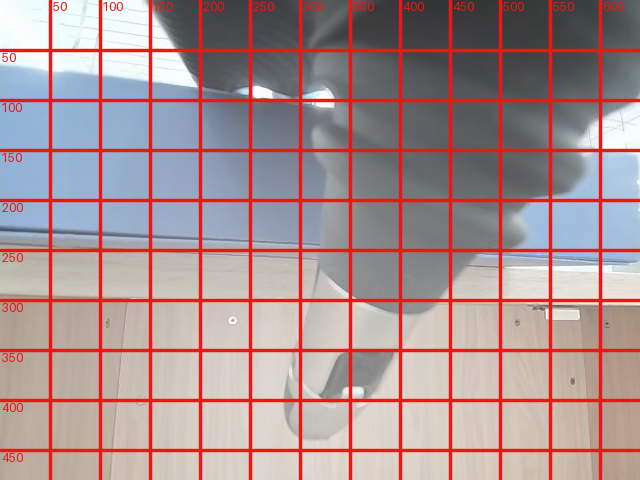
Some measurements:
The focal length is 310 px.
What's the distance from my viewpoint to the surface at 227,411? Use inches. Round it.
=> 14 in
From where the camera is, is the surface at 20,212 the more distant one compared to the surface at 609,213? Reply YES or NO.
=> NO
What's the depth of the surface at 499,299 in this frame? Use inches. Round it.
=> 6 in
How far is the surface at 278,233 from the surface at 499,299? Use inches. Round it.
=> 4 in
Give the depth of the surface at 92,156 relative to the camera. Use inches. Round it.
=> 3 in
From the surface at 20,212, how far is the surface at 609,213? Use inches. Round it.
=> 8 in
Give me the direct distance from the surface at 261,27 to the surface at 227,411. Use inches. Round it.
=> 15 in
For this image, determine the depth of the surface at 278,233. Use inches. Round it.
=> 4 in
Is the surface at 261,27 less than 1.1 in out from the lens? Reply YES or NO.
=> NO
